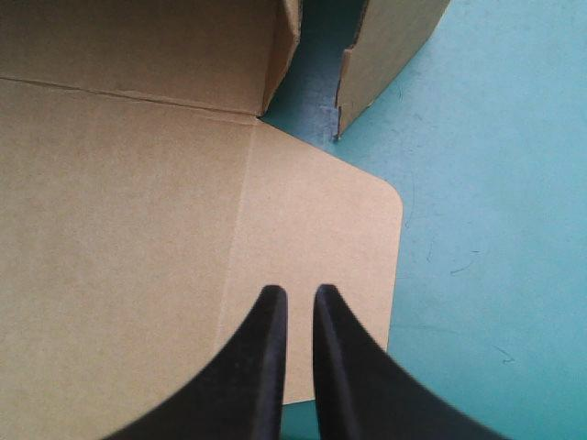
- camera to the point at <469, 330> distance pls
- 266 mm
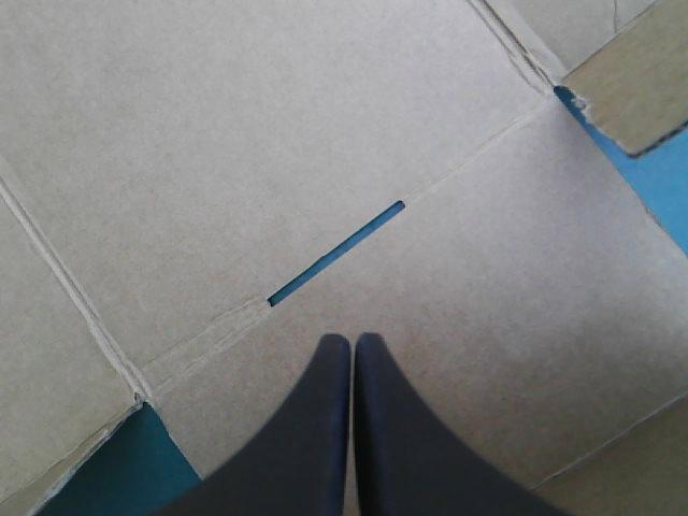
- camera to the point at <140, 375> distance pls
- 199 mm
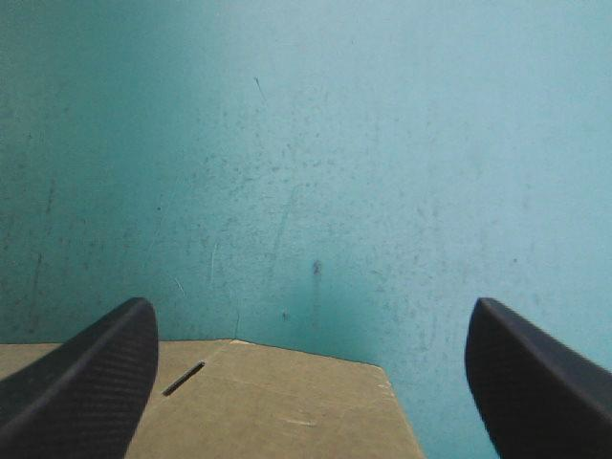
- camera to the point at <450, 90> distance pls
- 340 mm
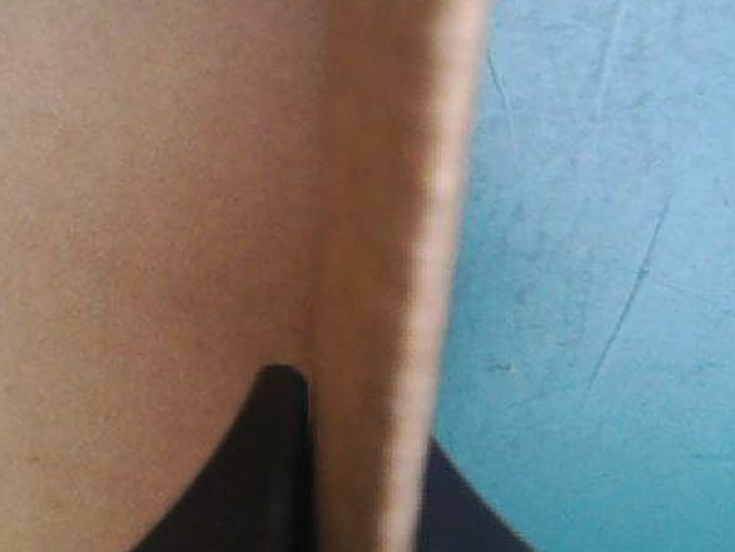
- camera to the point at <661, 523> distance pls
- 219 mm
